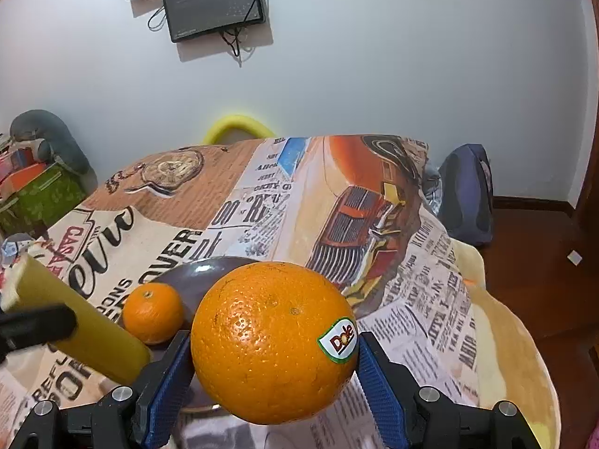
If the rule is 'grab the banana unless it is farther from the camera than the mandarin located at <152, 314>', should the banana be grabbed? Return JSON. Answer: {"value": "yes"}
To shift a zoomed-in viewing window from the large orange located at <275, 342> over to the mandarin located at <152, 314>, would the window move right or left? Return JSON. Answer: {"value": "left"}
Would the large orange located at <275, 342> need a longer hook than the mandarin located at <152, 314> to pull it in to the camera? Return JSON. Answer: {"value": "no"}
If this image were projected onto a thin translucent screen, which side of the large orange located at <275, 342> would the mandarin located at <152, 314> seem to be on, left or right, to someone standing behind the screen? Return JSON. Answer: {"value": "right"}
